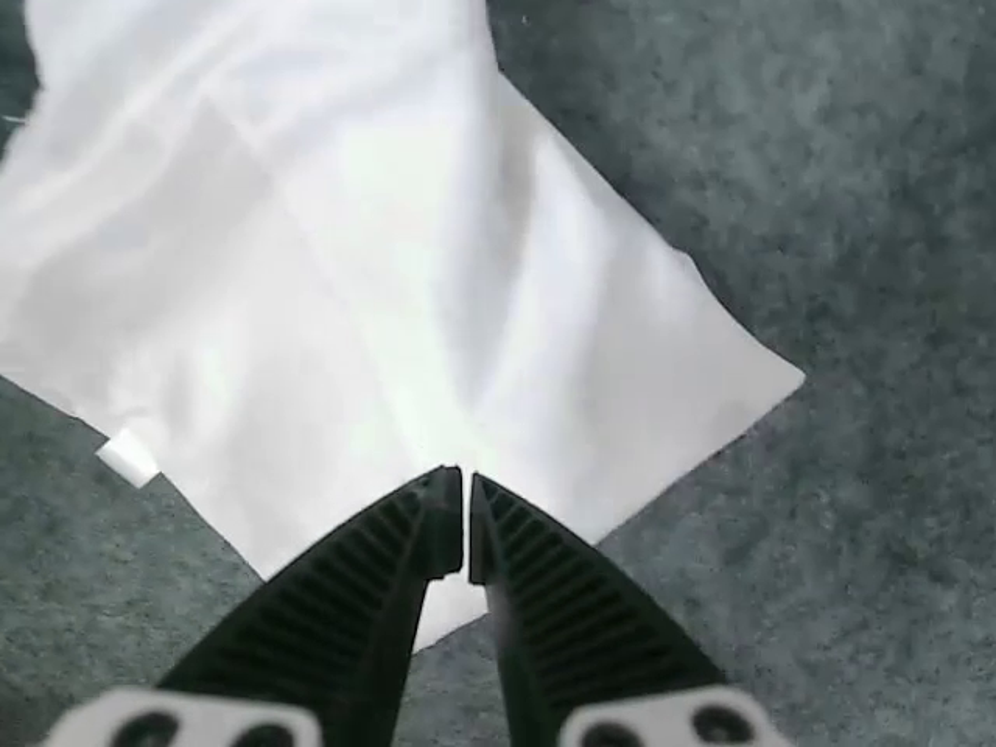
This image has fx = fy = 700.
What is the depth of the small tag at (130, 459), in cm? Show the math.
Actual size ≈ 1.6 cm
Endpoints: (110, 439), (150, 479)
Apparent size = √((150 - 110)² + (479 - 439)²) = 57 px
Depth = focal length · actual size / apparent size = 700 · 1.6 / 57 = 19.6 cm
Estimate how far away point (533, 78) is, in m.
0.167
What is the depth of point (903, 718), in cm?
25.2
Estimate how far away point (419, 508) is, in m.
0.118
